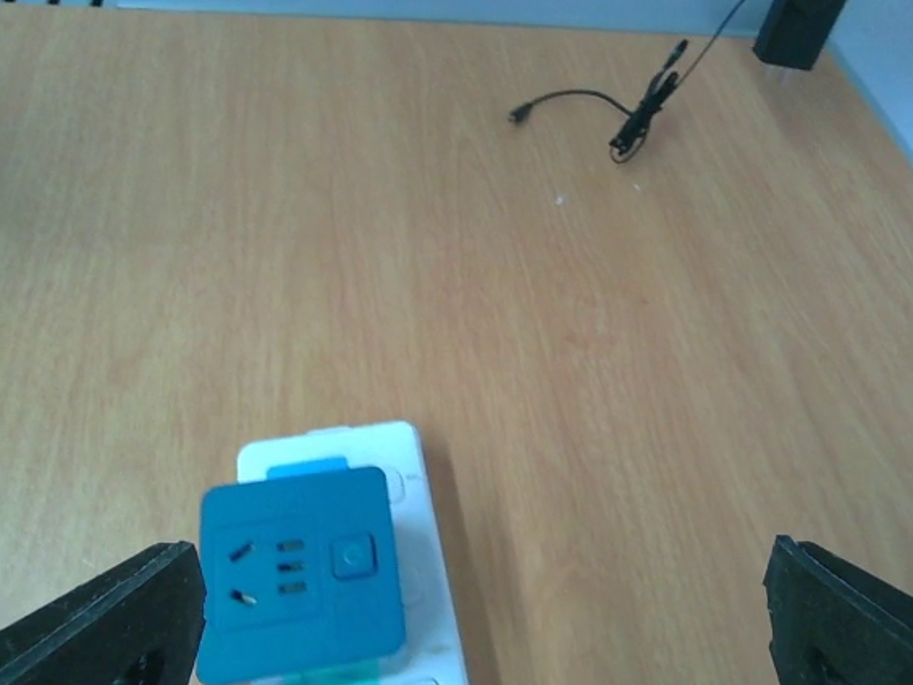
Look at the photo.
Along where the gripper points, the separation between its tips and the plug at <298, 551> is 3.0 in.
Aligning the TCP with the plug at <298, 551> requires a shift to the left.
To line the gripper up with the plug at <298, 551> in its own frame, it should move 2.2 in to the left and 2.7 in down.
